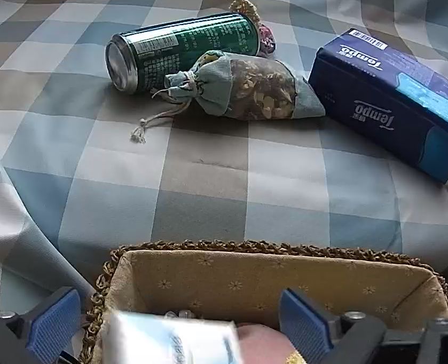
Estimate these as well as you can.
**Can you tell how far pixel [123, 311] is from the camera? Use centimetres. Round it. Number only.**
22

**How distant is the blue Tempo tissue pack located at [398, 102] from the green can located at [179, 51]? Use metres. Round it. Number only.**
0.19

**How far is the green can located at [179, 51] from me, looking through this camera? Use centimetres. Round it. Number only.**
33

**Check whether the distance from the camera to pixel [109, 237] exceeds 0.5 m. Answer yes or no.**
no

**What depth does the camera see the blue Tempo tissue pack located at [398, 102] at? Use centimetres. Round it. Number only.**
31

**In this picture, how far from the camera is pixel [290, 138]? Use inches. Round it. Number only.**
13

